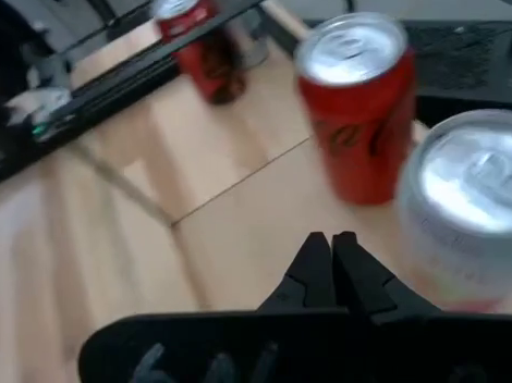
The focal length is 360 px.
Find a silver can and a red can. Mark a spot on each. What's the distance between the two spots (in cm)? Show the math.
Silver can: pixel (487, 190), depth ≈ 12.5 cm
Red can: pixel (354, 54), depth ≈ 18.0 cm
Gap across the image ≈ 7.9 cm
Depth gap = 18.0 - 12.5 = 5.5 cm
Distance = sqrt(gap across the image^2 + depth gap^2) = sqrt(7.9^2 + 5.5^2) = 9.6 cm
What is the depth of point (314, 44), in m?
0.19
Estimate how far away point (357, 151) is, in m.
0.21
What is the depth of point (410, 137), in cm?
22.6
